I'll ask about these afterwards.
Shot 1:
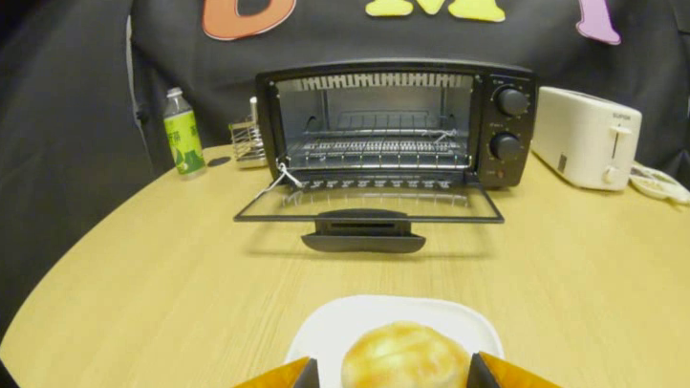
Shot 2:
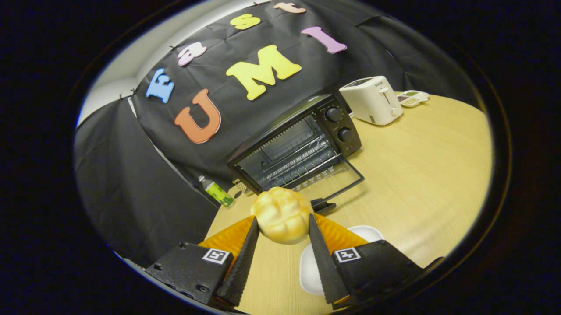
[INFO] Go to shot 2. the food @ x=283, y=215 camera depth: 126mm
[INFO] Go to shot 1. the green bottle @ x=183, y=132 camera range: 522mm
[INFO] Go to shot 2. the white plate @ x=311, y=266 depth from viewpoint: 169mm
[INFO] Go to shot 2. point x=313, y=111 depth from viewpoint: 296mm
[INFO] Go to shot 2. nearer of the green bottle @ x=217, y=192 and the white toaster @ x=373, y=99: the white toaster
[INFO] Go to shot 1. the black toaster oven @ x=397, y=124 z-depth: 556mm
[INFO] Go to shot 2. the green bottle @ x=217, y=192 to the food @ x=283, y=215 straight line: 510mm
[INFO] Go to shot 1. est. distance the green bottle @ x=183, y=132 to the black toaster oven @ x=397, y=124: 393mm
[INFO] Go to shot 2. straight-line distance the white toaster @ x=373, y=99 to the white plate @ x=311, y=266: 468mm
